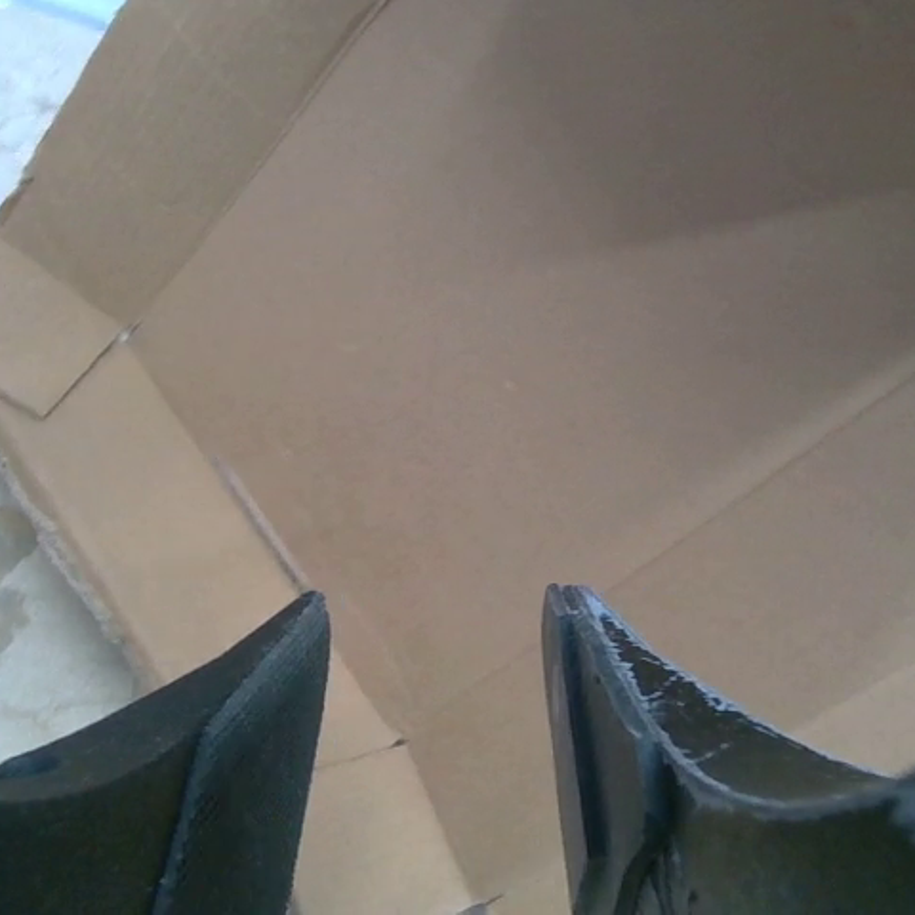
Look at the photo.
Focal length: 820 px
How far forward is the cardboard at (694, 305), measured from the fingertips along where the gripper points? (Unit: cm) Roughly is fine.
10
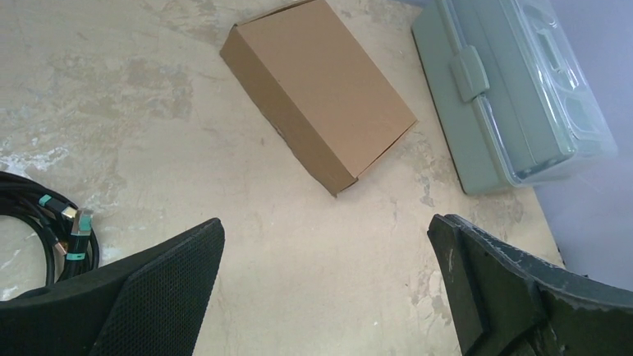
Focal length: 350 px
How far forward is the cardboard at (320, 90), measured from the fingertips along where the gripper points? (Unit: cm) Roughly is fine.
32
